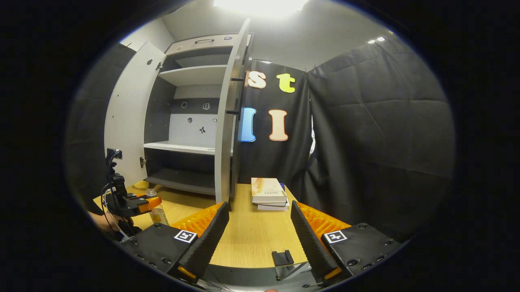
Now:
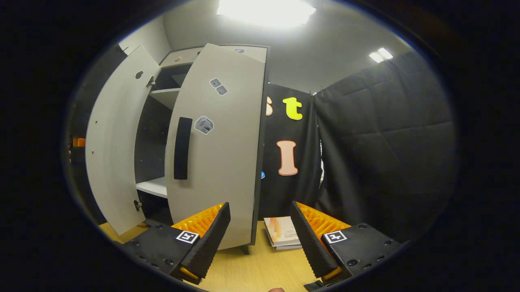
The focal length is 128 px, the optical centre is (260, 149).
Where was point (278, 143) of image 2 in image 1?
[270, 112]
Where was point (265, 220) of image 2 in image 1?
[252, 179]
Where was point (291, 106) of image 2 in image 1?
[285, 81]
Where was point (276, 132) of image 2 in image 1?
[268, 103]
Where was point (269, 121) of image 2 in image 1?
[262, 93]
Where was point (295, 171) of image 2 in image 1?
[285, 137]
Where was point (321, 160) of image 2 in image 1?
[312, 131]
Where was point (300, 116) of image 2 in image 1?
[292, 89]
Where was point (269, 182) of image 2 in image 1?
[259, 145]
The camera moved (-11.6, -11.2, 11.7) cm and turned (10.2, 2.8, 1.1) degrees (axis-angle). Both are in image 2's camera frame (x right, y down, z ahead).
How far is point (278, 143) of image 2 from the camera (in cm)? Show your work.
Match in image 1: (270, 112)
Lens distortion: too large to triangulate
Depth ≈ 99.8 cm
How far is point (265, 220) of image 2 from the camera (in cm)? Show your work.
Match in image 1: (252, 179)
Lens distortion: too large to triangulate
Depth ≈ 65.8 cm
